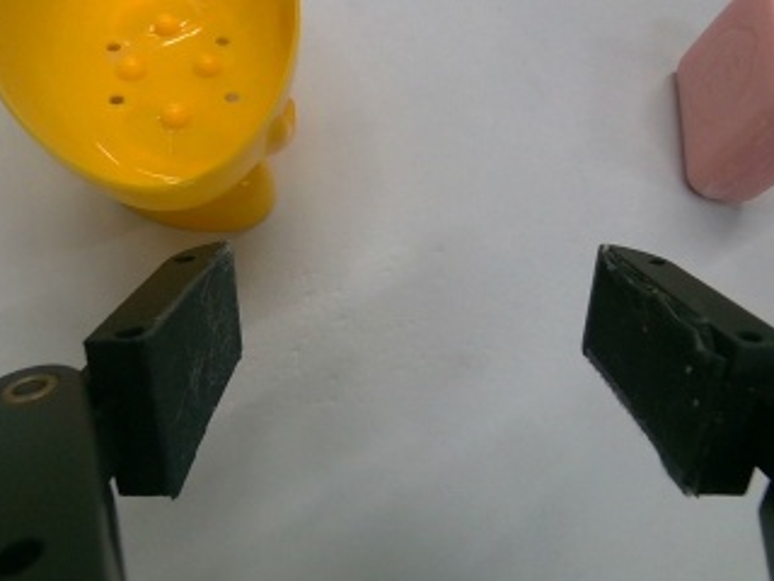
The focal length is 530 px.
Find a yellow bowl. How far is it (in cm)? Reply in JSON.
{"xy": [143, 83], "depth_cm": 15.2}
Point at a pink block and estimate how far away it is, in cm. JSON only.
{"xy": [772, 90], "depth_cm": 17.2}
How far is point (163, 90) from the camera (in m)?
0.153
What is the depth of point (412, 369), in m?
0.154
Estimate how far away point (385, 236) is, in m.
0.172
